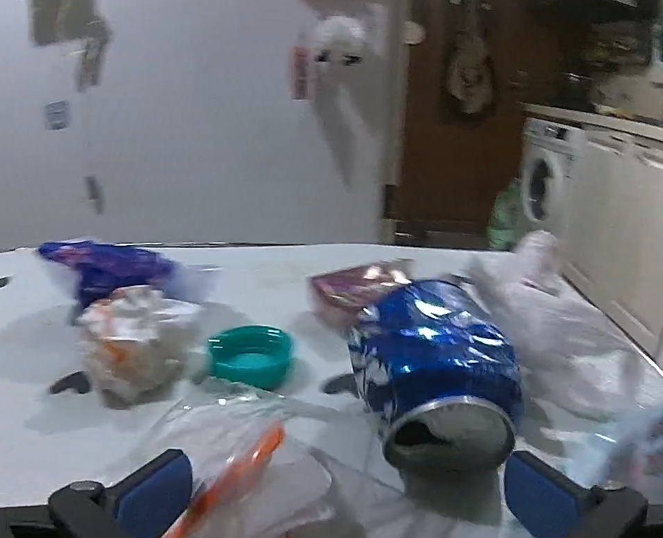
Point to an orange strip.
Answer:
(225, 489)

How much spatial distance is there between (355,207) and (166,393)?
2.656ft

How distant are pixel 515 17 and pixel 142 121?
272.8cm

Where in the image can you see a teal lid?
[251, 355]

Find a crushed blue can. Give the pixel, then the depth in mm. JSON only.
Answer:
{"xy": [438, 372], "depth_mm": 198}

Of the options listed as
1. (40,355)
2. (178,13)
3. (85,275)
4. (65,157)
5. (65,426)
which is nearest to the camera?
(65,426)

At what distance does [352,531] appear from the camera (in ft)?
0.60

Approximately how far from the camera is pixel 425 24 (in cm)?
284.5

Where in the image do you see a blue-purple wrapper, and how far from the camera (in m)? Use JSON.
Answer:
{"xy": [107, 264], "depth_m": 0.332}

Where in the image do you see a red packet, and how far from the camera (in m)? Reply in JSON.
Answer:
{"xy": [358, 288], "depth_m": 0.357}

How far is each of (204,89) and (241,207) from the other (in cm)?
25.1

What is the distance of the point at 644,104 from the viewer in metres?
2.35

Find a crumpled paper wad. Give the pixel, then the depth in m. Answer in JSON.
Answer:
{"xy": [135, 347], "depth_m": 0.267}

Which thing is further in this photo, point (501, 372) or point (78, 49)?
point (78, 49)

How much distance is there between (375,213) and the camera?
1.05m

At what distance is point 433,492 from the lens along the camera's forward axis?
0.668 feet

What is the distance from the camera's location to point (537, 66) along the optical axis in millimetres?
2940

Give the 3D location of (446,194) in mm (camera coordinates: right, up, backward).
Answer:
(717, 477, -3201)

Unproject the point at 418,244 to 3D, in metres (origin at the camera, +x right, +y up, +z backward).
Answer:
(0.421, 0.122, -2.524)

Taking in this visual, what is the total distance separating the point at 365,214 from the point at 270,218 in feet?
0.63

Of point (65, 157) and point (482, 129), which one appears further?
point (482, 129)

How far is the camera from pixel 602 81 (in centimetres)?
275.8

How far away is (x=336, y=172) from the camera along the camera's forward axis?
3.347 ft
